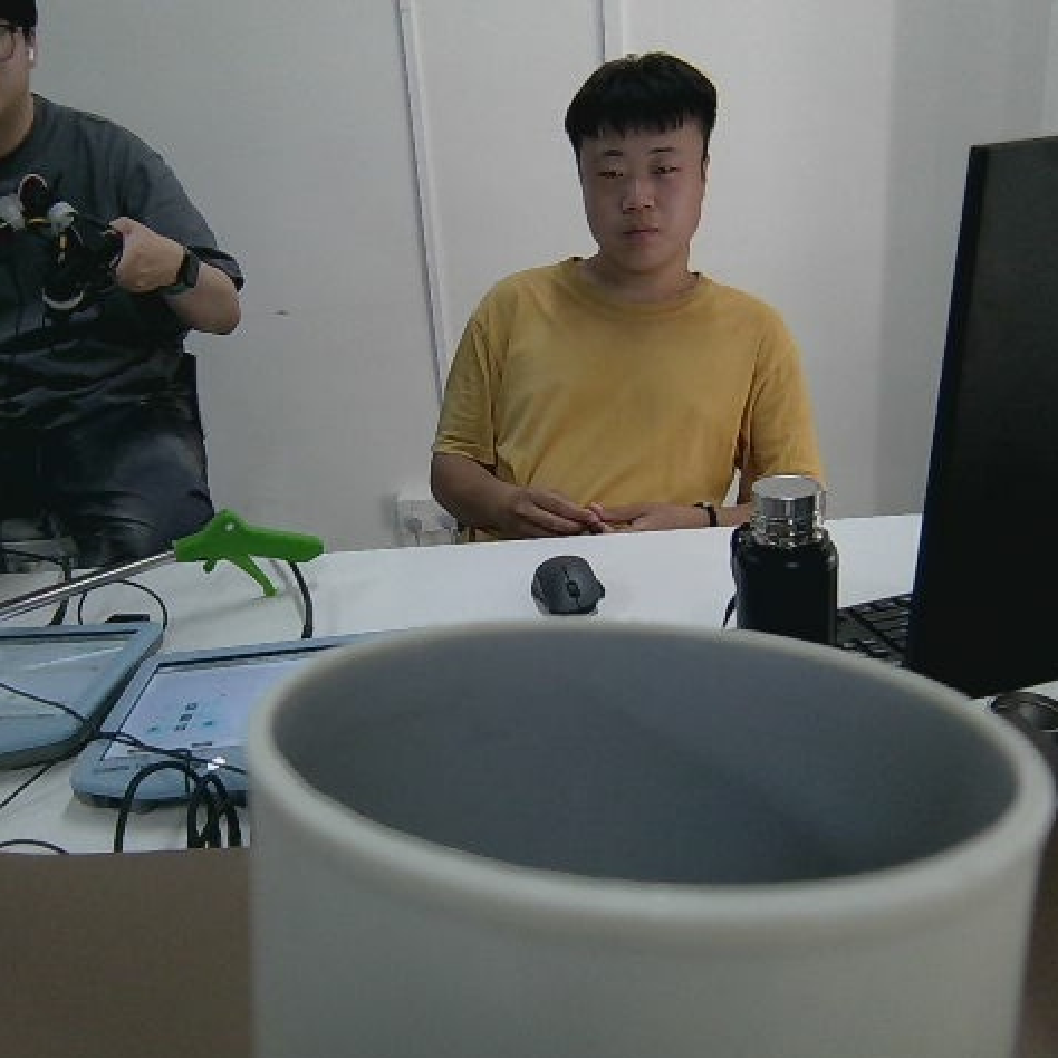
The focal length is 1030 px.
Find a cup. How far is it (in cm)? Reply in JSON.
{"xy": [574, 847], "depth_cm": 15.4}
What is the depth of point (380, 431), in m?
2.493
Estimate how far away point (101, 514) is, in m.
1.439
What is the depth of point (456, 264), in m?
2.345
